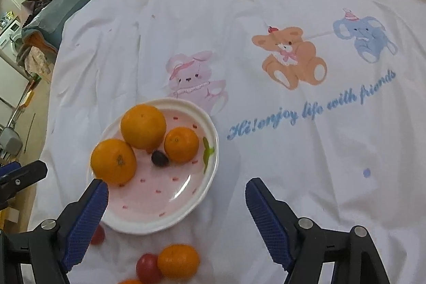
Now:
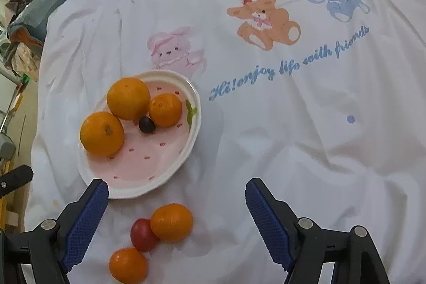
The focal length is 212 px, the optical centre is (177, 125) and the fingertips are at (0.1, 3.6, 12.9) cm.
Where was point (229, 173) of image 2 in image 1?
[241, 219]
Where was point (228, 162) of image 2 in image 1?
[241, 208]
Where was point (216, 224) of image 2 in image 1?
[222, 269]
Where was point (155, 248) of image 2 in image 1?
[160, 282]
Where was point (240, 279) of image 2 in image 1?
out of view
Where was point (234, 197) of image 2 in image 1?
[243, 244]
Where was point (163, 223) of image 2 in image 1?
[170, 262]
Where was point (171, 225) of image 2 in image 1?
[178, 264]
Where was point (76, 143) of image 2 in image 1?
[85, 168]
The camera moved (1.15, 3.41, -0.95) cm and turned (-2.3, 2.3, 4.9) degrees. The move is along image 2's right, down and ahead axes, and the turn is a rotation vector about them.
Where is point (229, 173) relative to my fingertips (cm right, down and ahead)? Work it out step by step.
In image 1: (241, 219)
Lens distortion: too large to triangulate
Depth by eye ≈ 21.0 cm
Right of the camera ≈ 5.4 cm
Down from the camera ≈ 5.0 cm
Offset = (right, down, depth) - fingertips = (5.4, 5.0, 21.0) - (0.1, 3.6, 12.9) = (5.3, 1.4, 8.1) cm
Between the fingers? no
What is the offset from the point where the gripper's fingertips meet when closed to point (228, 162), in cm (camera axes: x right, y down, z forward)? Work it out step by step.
In image 1: (241, 208)
Lens distortion: too large to triangulate
Depth by eye ≈ 21.6 cm
Right of the camera ≈ 5.4 cm
Down from the camera ≈ 3.8 cm
Offset = (right, down, depth) - fingertips = (5.4, 3.8, 21.6) - (0.1, 3.6, 12.9) = (5.3, 0.2, 8.7) cm
Between the fingers? no
